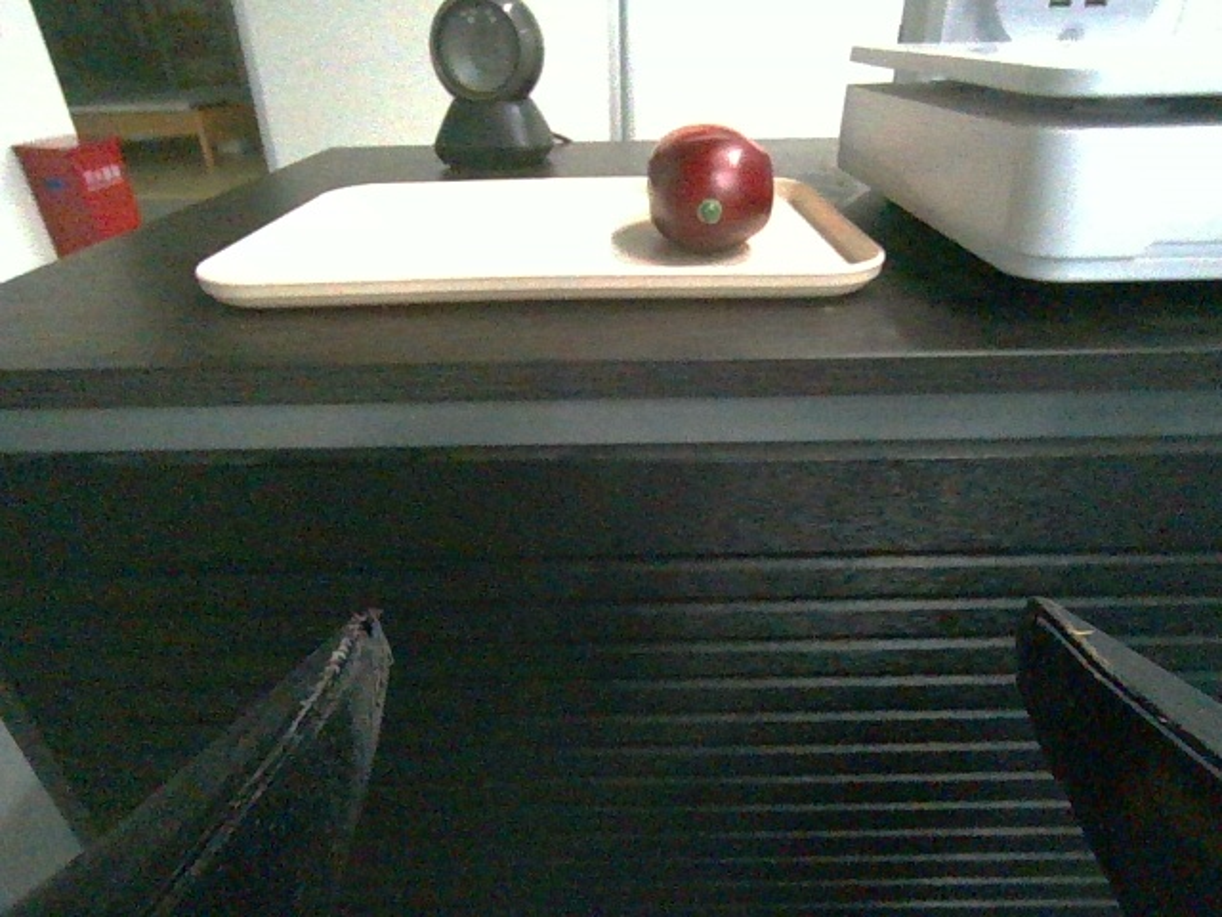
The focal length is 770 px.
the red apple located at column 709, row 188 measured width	5.9 centimetres
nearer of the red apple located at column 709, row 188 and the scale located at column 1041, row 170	the scale
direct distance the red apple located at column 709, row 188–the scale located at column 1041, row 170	13.6 centimetres
